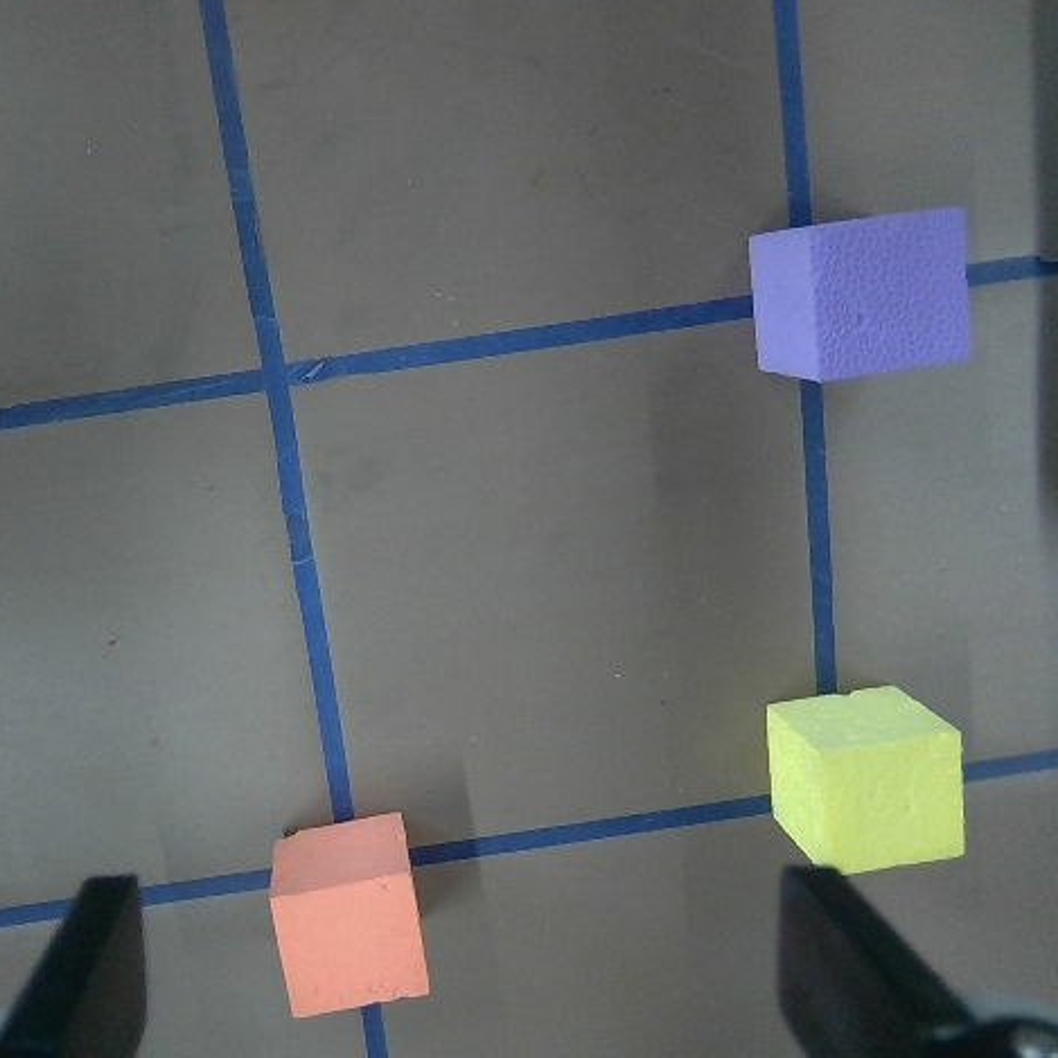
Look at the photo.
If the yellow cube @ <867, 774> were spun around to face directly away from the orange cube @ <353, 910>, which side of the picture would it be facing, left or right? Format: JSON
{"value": "right"}
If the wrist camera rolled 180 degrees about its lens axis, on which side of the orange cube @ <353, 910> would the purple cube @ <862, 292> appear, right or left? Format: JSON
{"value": "left"}
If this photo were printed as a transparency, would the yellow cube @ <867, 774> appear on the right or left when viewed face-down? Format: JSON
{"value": "left"}
